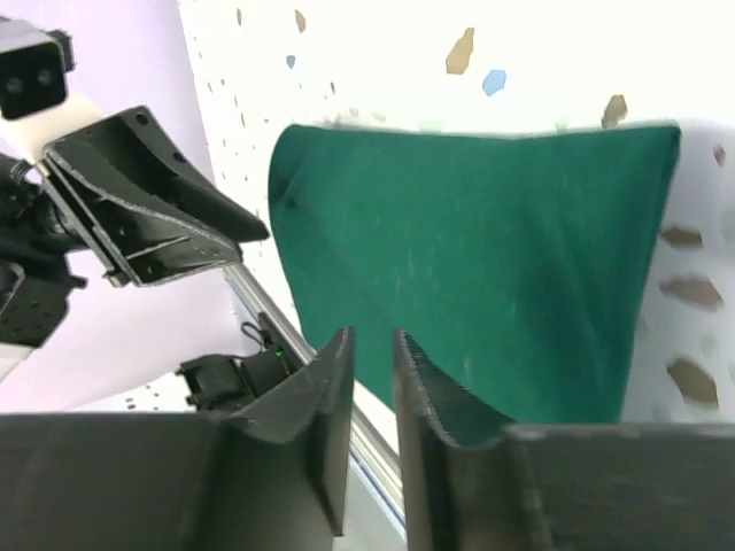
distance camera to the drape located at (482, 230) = 7 inches
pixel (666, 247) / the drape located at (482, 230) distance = 3 inches
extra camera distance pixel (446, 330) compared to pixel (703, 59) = 2 inches
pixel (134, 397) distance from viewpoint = 21 inches
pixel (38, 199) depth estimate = 12 inches
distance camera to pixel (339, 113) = 13 inches
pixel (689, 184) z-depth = 6 inches
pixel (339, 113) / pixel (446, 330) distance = 8 inches
